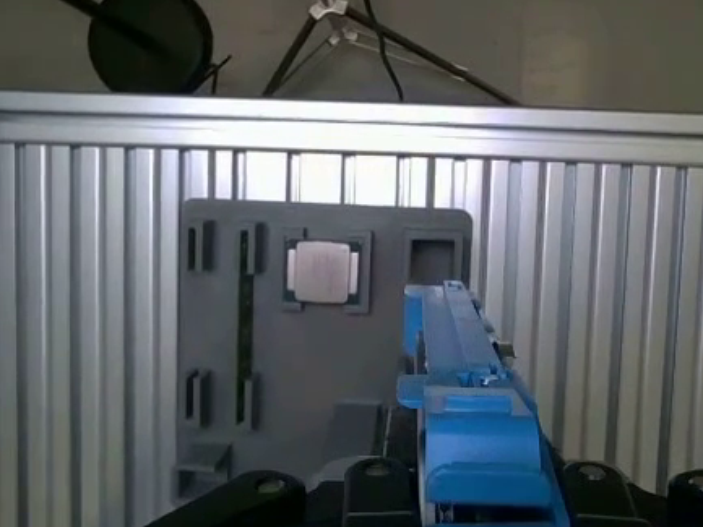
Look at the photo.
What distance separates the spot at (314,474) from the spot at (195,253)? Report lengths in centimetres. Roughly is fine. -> 18
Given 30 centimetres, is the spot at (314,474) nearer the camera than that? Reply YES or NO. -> NO.
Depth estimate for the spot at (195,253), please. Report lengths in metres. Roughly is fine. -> 0.45
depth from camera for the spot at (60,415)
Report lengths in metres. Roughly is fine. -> 0.50
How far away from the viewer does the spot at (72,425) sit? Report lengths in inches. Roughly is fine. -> 20
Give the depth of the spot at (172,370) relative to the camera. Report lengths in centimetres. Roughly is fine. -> 49
